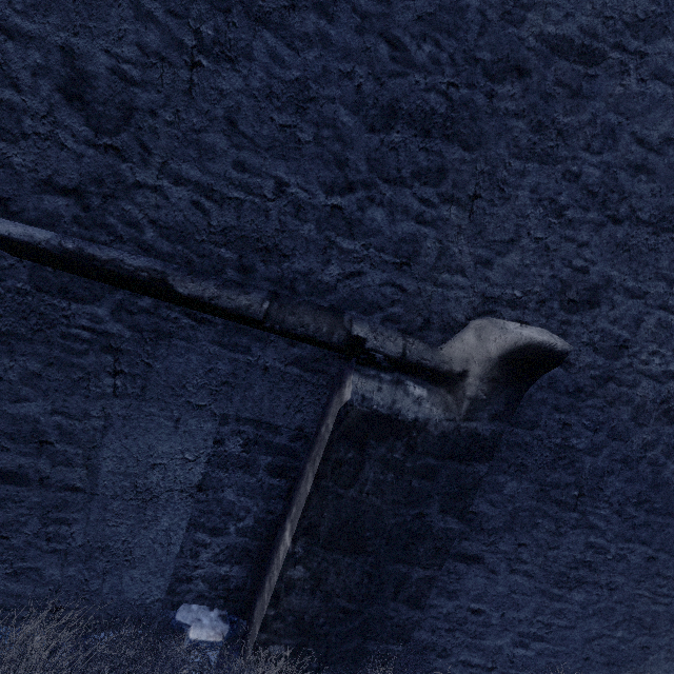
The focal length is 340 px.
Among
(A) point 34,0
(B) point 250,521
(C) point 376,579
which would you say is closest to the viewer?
(A) point 34,0

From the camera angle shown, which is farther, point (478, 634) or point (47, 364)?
point (478, 634)

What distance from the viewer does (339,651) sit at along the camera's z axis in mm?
2652

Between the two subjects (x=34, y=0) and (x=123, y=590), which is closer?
(x=34, y=0)

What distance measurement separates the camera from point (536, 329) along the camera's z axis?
7.67 feet

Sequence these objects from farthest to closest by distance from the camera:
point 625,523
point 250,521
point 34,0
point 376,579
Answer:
point 625,523, point 250,521, point 376,579, point 34,0

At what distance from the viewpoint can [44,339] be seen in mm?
2059

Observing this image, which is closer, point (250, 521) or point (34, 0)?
point (34, 0)

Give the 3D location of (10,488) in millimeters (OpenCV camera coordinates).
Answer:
(-2155, 996, 2221)

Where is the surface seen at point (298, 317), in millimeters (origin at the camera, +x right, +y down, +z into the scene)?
(-253, -128, 2215)

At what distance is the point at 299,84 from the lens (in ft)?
6.58

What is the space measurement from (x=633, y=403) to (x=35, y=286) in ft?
14.4

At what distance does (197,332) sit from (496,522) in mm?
2893

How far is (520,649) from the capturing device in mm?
3205

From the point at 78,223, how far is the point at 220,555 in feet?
8.55

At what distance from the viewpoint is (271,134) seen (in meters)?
2.04

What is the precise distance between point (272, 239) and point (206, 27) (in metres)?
1.16

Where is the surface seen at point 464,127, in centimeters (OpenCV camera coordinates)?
(84, -138, 222)

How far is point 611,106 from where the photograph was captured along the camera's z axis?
7.49ft

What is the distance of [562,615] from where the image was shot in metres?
3.18

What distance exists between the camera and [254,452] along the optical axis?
8.45 ft

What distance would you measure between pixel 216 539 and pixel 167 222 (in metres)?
2.40

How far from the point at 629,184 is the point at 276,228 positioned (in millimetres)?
2512
